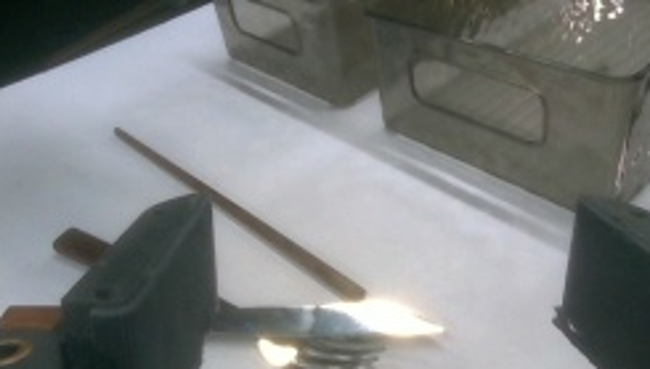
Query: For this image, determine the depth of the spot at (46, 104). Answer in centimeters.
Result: 47.6 cm.
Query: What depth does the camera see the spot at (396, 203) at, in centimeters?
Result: 30.5 cm.
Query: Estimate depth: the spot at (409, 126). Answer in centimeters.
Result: 33.9 cm.
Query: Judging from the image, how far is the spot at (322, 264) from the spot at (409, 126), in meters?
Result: 0.108 m.
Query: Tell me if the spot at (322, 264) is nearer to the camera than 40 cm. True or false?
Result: True.
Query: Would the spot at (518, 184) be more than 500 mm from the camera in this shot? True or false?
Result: False.
